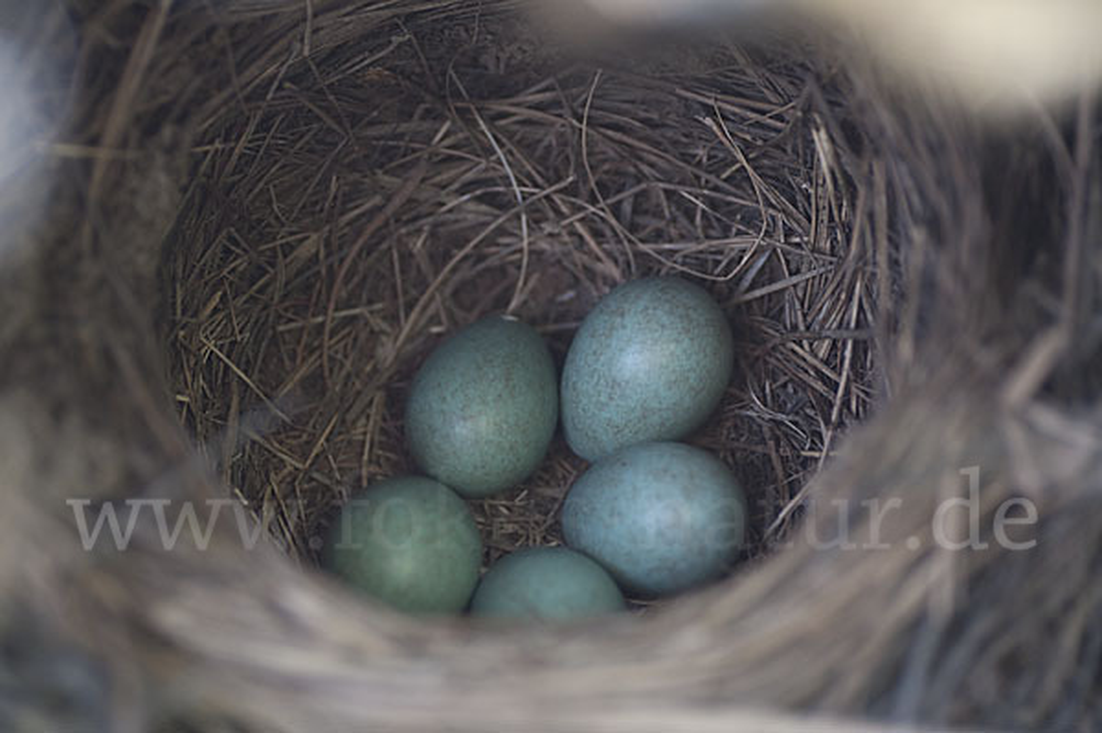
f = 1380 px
I'd like the distance from the camera to the surface at x=359, y=263. Use mm. Answer in a sentence.
The surface at x=359, y=263 appears at a camera distance of 232 mm.
Which is the more distant of the surface at x=68, y=414 and the speckled egg @ x=658, y=517? Answer in a sentence.
In terms of distance to the camera, between the surface at x=68, y=414 and the speckled egg @ x=658, y=517 the larger belongs to the speckled egg @ x=658, y=517.
The blue-green egg @ x=483, y=406 vs the surface at x=1049, y=68: is the first one nearer the camera? Reply YES or NO.
NO
Find the depth of the surface at x=147, y=482. Use mm. Answer in a sentence.
Seen from the camera, the surface at x=147, y=482 lies at a depth of 170 mm.
The blue-green egg @ x=483, y=406 to the speckled egg @ x=658, y=517, how far? Use mm. Answer in a sentence.
Going straight from the blue-green egg @ x=483, y=406 to the speckled egg @ x=658, y=517 covers 34 mm.
